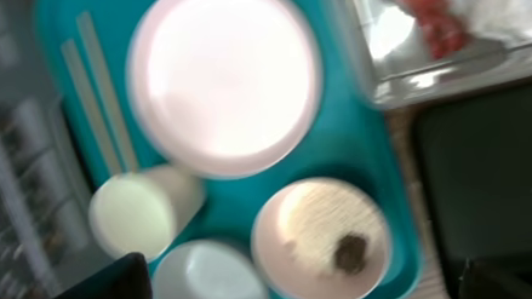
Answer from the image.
closest to lens, the small white cup at x=146, y=203 or the thin wooden chopstick at x=70, y=53	the small white cup
the small white cup at x=146, y=203 span across	9 cm
